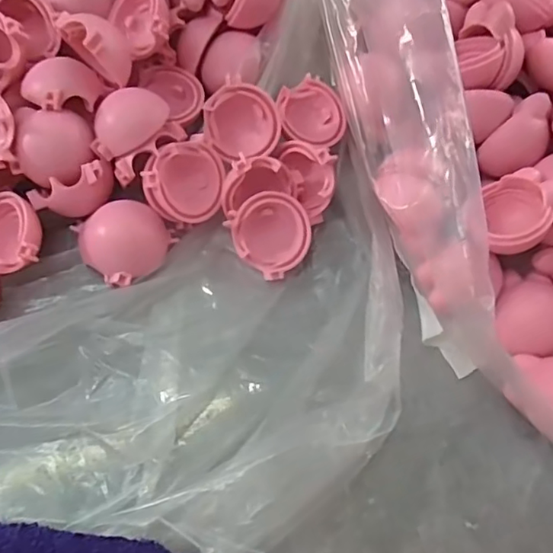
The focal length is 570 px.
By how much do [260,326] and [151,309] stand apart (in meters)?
0.04

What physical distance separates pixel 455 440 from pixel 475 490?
0.02m

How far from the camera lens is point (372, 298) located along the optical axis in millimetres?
191

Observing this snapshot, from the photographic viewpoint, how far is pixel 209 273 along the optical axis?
0.715ft

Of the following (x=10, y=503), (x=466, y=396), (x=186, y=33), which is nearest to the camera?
(x=10, y=503)

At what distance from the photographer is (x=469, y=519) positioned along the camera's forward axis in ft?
0.63

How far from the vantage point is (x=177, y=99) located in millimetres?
235

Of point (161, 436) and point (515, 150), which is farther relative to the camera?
point (515, 150)

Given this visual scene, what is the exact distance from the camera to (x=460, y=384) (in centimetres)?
20.7

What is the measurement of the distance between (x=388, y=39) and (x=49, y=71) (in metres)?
0.13

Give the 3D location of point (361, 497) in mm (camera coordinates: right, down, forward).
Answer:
(29, 75, 192)

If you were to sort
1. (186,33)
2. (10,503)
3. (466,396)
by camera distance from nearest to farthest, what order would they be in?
(10,503), (466,396), (186,33)

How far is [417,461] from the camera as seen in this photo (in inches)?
7.79

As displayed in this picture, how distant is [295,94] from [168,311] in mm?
103

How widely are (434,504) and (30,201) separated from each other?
17.9 centimetres

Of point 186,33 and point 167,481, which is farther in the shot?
point 186,33

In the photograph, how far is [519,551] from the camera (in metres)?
0.19

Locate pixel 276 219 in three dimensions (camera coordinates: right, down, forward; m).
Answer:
(0.000, -0.022, 0.216)

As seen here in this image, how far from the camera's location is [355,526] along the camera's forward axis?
188 millimetres

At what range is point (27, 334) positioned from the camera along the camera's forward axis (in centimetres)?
18.8

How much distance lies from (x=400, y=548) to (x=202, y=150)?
0.16m

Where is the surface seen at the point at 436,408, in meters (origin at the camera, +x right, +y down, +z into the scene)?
(0.057, 0.048, 0.203)

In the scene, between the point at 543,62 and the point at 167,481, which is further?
the point at 543,62
